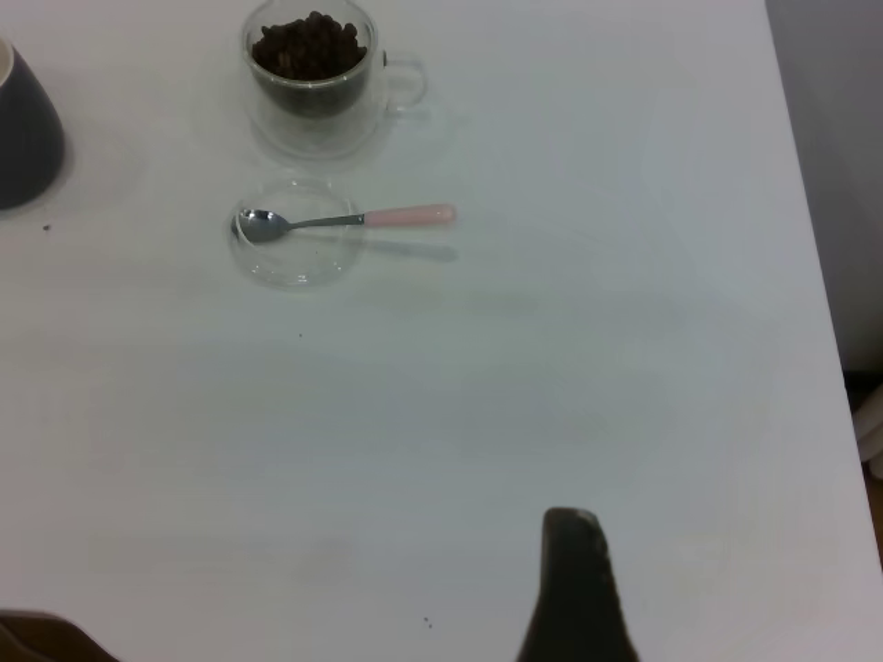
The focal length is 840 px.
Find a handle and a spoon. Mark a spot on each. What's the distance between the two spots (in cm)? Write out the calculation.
Handle: at (431, 214), depth ~ 55.4 cm
Spoon: at (262, 226), depth ~ 54.7 cm
Gap across the image ~ 11.0 cm
Depth gap = 55.4 - 54.7 = 0.7 cm
Distance = sqrt(gap across the image**2 + depth gap**2) = sqrt(11.0**2 + 0.7**2) = 11.0 cm
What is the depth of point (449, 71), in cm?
62.0
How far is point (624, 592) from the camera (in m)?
0.447
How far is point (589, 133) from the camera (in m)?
0.598
